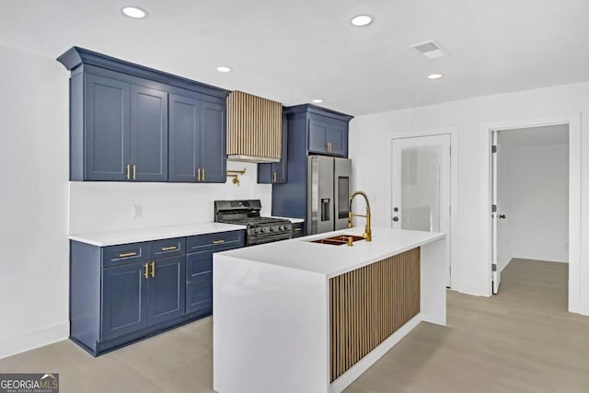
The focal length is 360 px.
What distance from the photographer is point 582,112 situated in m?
3.72

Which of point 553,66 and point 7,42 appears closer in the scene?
point 7,42

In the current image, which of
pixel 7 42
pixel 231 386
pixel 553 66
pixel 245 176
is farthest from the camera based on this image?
pixel 245 176

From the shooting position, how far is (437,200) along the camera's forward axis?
4.71m

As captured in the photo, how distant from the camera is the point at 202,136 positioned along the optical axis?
387cm

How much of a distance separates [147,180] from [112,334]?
1.36m

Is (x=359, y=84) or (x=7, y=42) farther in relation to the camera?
(x=359, y=84)

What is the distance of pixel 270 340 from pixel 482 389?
4.78 ft

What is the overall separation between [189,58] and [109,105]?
31.6 inches

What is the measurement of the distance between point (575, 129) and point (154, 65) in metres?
4.24

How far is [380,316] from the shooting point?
2.86 metres

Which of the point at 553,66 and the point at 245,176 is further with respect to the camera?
the point at 245,176

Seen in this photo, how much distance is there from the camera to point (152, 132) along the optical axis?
3.41 metres

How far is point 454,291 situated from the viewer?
4.55 meters

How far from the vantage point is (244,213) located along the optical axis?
15.2ft

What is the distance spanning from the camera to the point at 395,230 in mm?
3631

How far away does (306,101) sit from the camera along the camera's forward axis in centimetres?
450

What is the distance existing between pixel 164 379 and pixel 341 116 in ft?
13.2

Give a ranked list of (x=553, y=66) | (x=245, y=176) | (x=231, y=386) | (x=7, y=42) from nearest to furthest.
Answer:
(x=231, y=386) → (x=7, y=42) → (x=553, y=66) → (x=245, y=176)

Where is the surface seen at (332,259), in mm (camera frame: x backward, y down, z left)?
(-2205, 384, -234)

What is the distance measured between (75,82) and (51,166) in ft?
2.42

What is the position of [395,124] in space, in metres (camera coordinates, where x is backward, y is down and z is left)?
(-5.04, -1.01, -1.41)

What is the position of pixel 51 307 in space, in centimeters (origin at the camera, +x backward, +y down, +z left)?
(-305, 95, 207)
